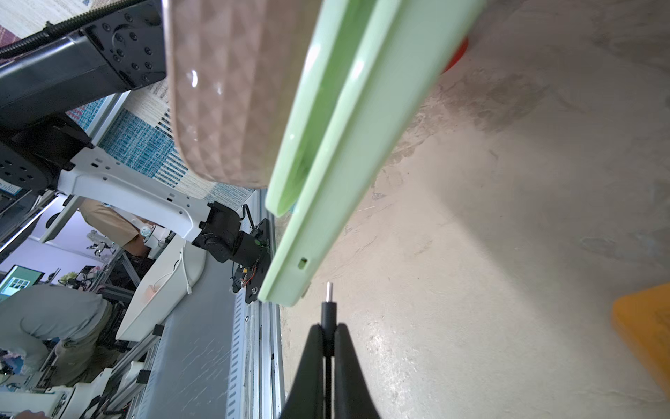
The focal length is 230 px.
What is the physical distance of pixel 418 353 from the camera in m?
0.239

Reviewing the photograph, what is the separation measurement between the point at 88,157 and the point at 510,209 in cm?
56.5

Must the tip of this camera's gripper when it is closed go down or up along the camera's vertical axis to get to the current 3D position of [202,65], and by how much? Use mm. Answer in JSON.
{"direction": "up", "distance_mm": 91}

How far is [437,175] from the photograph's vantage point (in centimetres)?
32.6

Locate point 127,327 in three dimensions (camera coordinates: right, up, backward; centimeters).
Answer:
(-63.1, -34.7, -72.9)

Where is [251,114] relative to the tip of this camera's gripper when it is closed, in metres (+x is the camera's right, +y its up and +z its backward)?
(-0.027, 0.080, 0.017)

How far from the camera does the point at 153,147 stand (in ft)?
2.210

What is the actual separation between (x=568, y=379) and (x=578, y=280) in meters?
0.069

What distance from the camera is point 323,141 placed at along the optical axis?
2.78 inches

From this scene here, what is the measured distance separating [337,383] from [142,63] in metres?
0.311

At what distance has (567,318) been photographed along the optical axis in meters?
0.182

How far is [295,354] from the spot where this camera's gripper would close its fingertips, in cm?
29.8

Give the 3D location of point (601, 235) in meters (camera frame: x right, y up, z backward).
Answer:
(0.220, -0.021, -0.191)

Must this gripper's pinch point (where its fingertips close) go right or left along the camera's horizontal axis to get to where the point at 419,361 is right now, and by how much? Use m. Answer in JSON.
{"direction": "right", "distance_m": 0.088}

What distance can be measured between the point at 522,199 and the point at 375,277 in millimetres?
183

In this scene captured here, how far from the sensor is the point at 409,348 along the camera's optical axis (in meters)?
0.247

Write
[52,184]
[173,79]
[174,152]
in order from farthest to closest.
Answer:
1. [174,152]
2. [52,184]
3. [173,79]

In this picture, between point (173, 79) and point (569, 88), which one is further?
point (569, 88)

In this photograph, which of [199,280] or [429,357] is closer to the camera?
[429,357]

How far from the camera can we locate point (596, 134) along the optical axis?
8.85 inches

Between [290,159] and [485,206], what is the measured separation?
264 millimetres

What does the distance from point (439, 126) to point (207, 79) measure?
1.214ft

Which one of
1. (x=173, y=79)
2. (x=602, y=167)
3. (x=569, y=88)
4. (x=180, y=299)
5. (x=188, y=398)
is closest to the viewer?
(x=173, y=79)

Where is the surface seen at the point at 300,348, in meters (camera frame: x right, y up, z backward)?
(-0.045, -0.193, -0.345)

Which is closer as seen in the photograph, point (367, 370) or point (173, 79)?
point (173, 79)

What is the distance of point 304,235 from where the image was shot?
0.323 ft

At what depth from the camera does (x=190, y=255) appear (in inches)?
28.28
